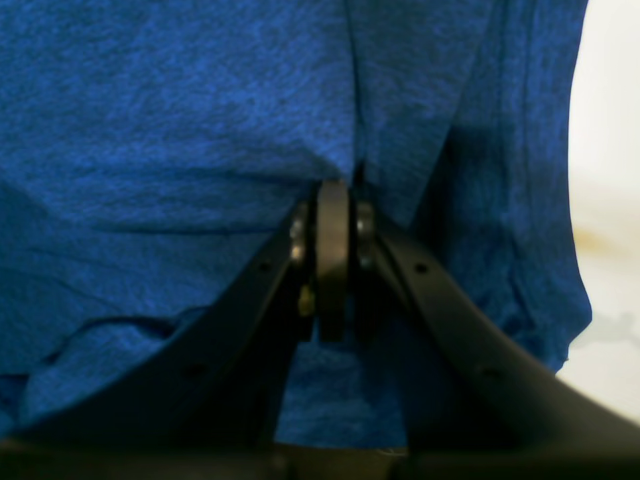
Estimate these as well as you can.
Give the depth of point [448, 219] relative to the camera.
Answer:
5.1 in, roughly.
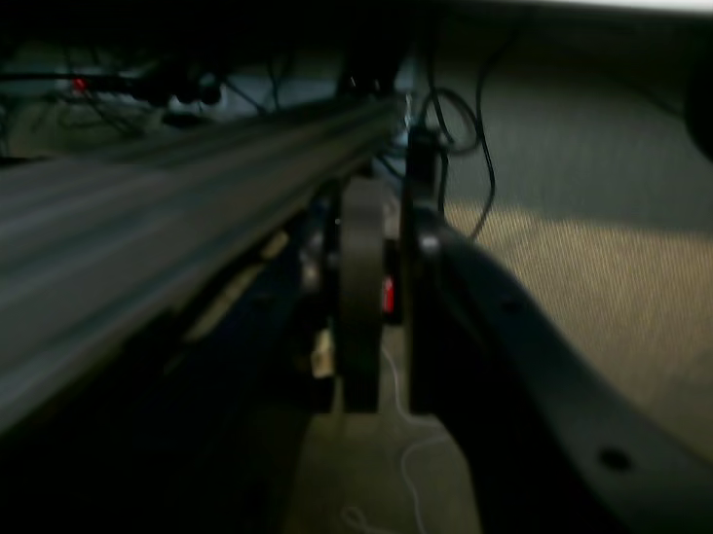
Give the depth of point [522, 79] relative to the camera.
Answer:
32.8 in, roughly.
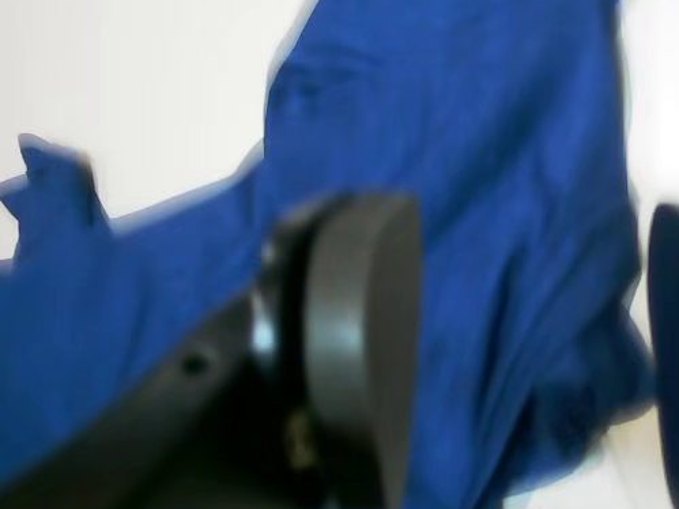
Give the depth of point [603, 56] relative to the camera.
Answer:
9.4 in, roughly.
